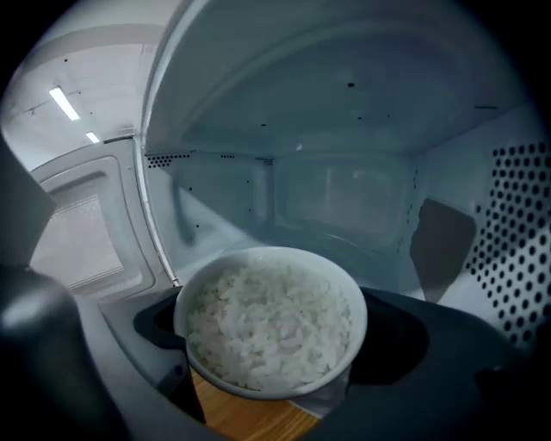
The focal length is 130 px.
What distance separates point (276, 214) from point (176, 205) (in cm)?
22.5

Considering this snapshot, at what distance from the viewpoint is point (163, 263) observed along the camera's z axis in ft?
0.506

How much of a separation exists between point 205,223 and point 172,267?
8.8 centimetres

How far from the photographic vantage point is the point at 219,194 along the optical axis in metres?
0.220

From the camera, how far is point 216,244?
0.231m

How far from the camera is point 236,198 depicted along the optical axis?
10.06 inches

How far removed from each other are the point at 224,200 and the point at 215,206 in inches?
0.84

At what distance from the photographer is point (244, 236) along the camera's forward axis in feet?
0.927

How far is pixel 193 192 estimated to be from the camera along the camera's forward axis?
0.577 feet

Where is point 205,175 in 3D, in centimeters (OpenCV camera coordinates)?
(-11.1, -7.6, 18.7)

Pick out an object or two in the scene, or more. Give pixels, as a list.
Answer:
- back wall (337, 194)

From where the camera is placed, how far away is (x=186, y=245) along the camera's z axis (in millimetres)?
180

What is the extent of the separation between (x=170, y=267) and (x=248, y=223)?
179 mm

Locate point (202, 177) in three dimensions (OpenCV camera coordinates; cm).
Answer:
(-11.4, -7.2, 18.4)

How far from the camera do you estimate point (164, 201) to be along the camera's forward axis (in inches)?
5.57
